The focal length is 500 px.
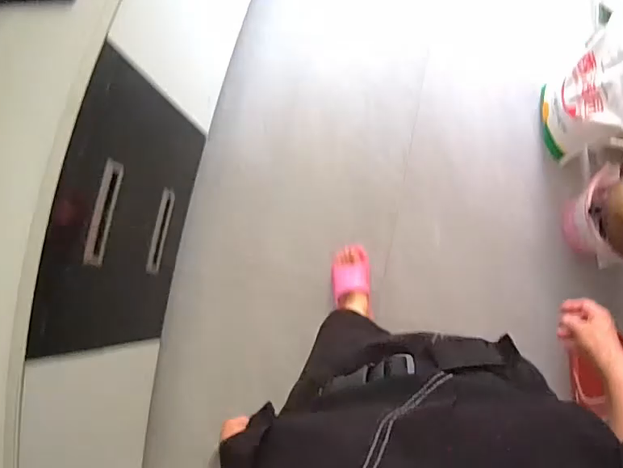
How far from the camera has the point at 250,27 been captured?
4.936 feet

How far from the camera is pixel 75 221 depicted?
1156 mm

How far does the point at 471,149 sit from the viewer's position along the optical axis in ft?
4.666

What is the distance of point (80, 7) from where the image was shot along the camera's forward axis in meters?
0.720

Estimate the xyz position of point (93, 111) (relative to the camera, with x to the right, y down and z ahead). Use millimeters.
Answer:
(-468, -258, 965)

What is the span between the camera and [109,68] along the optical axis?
36.19 inches

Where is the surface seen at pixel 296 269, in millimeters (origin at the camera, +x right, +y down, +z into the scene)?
(-44, 100, 1394)

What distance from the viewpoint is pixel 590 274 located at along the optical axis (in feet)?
4.445

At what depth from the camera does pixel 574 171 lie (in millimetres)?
1371

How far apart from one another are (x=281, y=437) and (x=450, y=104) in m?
1.333

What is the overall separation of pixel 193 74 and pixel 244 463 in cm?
127.0

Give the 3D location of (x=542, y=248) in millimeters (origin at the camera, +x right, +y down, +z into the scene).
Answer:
(694, 44, 1382)

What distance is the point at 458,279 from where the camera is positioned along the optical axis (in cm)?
140.6

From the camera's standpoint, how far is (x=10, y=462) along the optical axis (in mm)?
678
